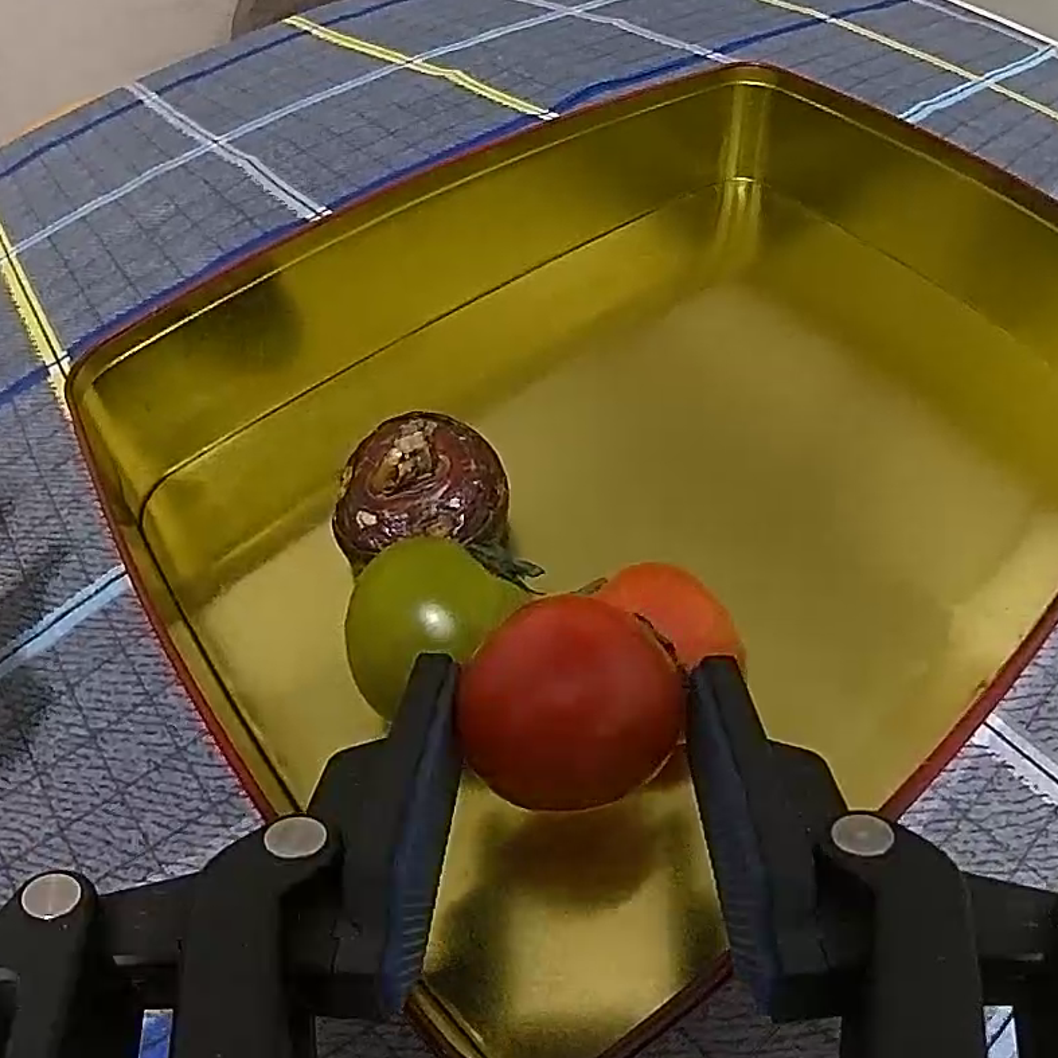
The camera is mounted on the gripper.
1. how wide would u say the red tomato is
Answer in a sentence.
The red tomato has a width of 30 mm.
2. The red tomato is how far from the camera? Answer in a sentence.
From the viewpoint of this photo, the red tomato is 102 mm away.
3. From this vantage point, how far off is the gold tin? Answer in a sentence.
From the viewpoint of this photo, the gold tin is 222 mm away.
